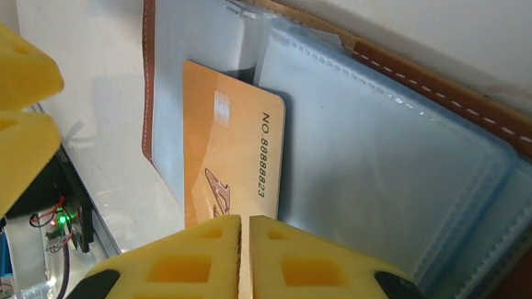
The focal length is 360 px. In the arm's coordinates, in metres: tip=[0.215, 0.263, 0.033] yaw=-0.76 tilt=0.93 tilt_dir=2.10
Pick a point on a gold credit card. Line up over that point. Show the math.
Gold credit card: pixel (228, 148)
Going straight down, the gripper lands at: (284, 213)
Offset right in the picture: about -0.022 m
Offset up in the picture: about 0.014 m
Picture right, in the arm's axes = (cos(yaw), sin(yaw)) = (cos(-0.76), sin(-0.76)) = (0.725, -0.689)
Picture up, in the arm's axes = (-sin(yaw), cos(yaw)) = (0.689, 0.725)
Move = offset right * picture right + offset up * picture up = -0.022 * (0.725, -0.689) + 0.014 * (0.689, 0.725) = (-0.006, 0.025) m
Goal = tip + move = (0.215, 0.263) + (-0.006, 0.025) = (0.209, 0.288) m
Distance to move = sqrt((-0.006)^2 + 0.025^2) = 0.026 m
Already lined up (within 0.02 m)? 0.026 >= 0.02, so no
